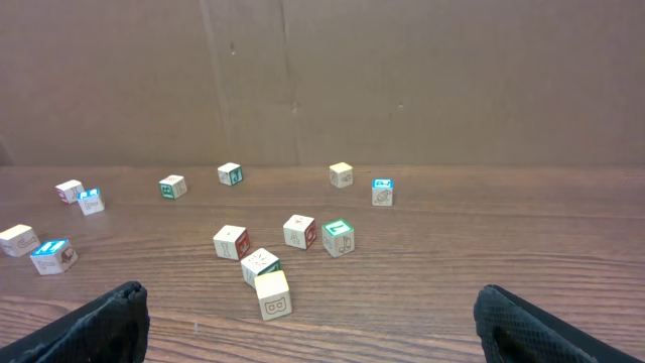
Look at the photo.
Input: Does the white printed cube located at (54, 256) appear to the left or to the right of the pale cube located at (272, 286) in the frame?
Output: left
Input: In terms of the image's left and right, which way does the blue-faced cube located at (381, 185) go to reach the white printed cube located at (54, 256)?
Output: left
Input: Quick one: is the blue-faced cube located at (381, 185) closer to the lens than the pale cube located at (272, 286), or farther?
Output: farther
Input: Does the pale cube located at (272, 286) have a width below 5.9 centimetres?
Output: yep
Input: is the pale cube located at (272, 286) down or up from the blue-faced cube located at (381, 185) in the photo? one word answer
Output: down
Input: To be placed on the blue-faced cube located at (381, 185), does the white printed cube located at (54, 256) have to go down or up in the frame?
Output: up
